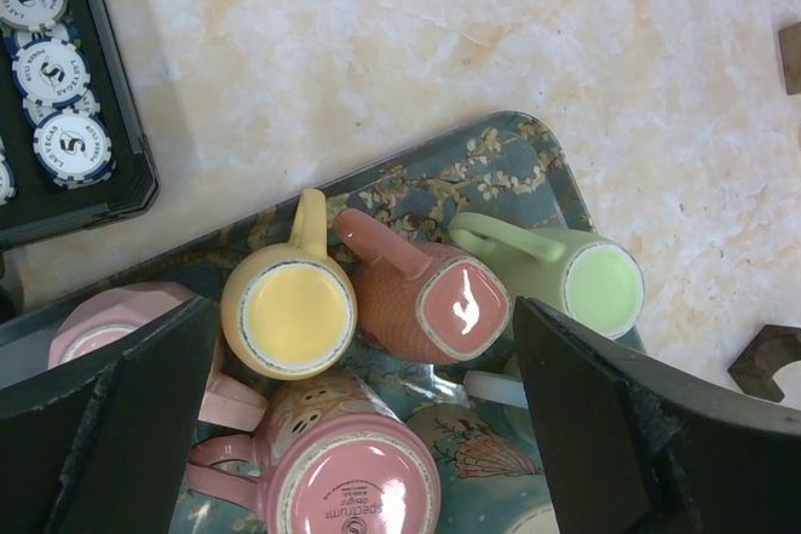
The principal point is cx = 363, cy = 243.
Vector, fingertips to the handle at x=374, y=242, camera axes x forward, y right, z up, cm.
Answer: (14.7, 0.6, 2.0)
